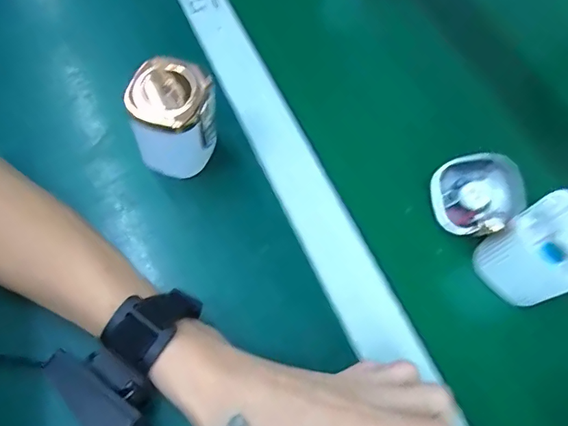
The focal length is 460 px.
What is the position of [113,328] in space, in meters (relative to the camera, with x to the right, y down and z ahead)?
(-0.097, 0.065, 0.248)

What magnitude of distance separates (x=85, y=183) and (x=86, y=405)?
0.164 meters

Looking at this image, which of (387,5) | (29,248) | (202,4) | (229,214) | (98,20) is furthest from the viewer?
(98,20)

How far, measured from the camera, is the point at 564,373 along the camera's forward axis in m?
0.375

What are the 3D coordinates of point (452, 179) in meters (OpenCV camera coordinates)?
(0.123, -0.026, 0.356)

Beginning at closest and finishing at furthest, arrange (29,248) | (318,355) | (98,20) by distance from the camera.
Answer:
(29,248) → (318,355) → (98,20)

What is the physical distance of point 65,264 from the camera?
265 millimetres

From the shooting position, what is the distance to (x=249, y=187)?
1.178 feet

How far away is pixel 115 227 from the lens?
0.330 m

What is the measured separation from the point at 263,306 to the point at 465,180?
17.6 cm

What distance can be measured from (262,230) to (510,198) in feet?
0.584

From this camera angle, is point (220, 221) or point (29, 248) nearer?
point (29, 248)

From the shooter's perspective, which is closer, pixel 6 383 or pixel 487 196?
pixel 6 383

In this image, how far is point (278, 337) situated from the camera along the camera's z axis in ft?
1.054

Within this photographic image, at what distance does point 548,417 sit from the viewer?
0.366m

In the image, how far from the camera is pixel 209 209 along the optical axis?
353 mm

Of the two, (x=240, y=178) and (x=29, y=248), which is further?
(x=240, y=178)

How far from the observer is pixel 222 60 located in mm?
396

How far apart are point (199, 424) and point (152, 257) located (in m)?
0.137

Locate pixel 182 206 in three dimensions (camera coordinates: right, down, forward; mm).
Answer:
(-80, -5, 350)

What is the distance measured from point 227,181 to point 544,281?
23.2 cm

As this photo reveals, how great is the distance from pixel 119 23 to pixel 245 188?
1.516ft

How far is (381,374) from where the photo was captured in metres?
0.270
